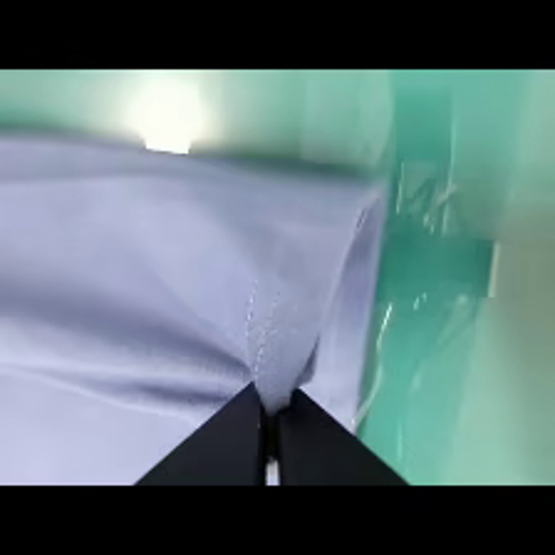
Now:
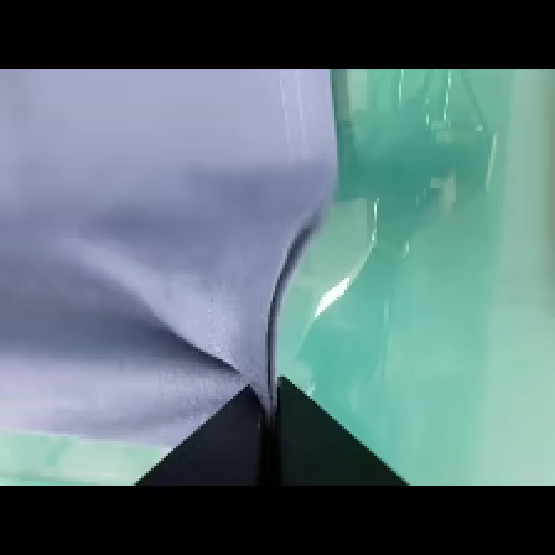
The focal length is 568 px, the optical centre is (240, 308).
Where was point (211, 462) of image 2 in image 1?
on the gripper
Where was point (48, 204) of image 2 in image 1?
out of view
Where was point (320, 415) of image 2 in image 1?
on the gripper
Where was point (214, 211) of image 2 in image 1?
out of view
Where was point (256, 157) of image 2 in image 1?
out of view
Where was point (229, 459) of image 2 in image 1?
on the gripper
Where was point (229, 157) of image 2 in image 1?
out of view
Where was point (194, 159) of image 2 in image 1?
out of view
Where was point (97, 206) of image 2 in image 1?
out of view
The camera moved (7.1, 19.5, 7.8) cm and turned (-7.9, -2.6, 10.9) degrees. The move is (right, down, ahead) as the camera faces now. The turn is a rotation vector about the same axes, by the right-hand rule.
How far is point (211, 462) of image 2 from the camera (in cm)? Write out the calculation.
Same point in image 1: it moves with the camera, so can't triangulate
Depth by eye ≈ 11.2 cm
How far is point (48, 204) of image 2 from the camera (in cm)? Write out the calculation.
Same point in image 1: out of view, so can't triangulate
Depth by eye ≈ 27.7 cm
